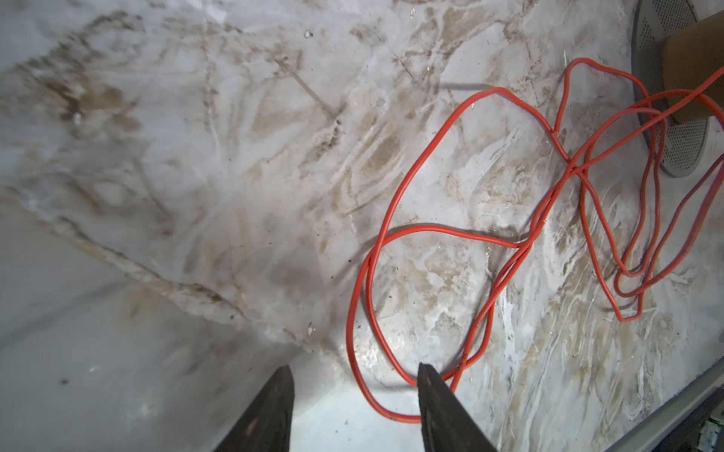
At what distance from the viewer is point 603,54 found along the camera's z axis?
0.715 ft

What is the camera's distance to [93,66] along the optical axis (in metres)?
0.086

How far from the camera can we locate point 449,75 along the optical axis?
14.9 centimetres

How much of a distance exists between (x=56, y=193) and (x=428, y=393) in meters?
0.135

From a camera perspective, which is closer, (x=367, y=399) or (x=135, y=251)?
(x=135, y=251)

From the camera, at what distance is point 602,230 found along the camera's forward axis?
0.219m

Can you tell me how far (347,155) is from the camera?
124mm

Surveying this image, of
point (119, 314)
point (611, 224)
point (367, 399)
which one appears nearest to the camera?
point (119, 314)

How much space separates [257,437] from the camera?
0.063 metres

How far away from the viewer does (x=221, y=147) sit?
0.102 m

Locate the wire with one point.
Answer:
(392,219)

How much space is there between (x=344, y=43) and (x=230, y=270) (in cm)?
11.1

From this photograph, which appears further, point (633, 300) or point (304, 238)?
point (633, 300)

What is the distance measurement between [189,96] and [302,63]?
0.049 meters

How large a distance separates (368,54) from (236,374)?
0.495ft

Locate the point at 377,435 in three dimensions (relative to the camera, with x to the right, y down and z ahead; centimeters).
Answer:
(1.0, 9.5, 13.1)

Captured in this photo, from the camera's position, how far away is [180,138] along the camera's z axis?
96 mm

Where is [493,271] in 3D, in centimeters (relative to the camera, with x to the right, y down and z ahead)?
(8.8, 2.0, 16.5)
